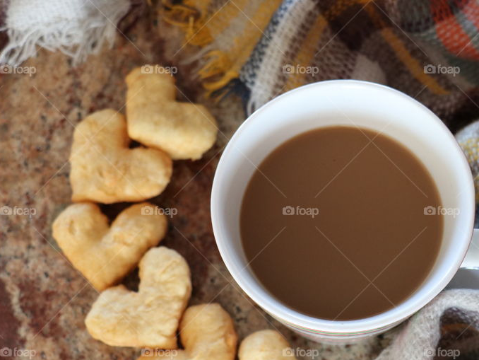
the mug rim distance from viewpoint	34 centimeters
the white ceramic mug depth	37 centimeters
depth to the heart-shaped pastry at 107,240	44 centimeters
distance between the heart-shaped pastry at 107,240 and the white ceramic mug at 415,139	15 centimeters
line length the mug rim at 302,317 to the spot at 175,128	14 centimeters
the spot at 175,128 observed depth	44 centimeters
3D dist the spot at 461,93 to the spot at 156,46	15 centimeters
